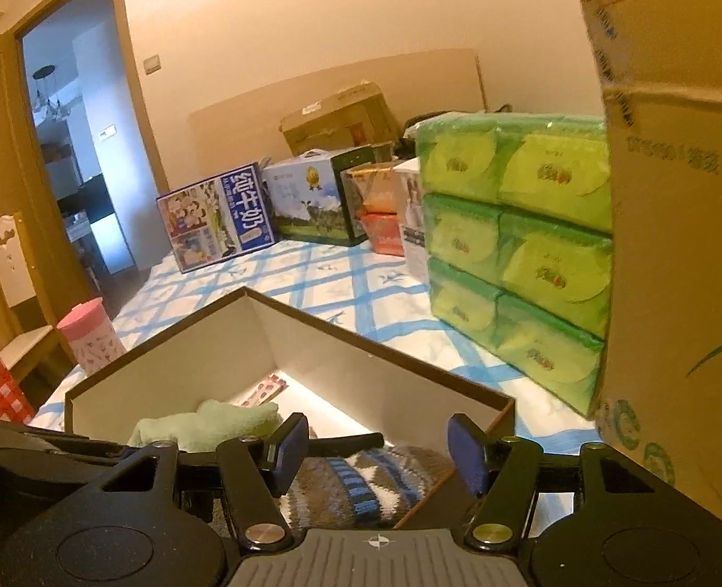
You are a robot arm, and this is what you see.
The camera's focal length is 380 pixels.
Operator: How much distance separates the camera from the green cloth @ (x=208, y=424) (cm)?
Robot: 32 centimeters
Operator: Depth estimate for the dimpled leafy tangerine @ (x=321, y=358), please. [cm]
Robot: I don't see the dimpled leafy tangerine anywhere in the frame.
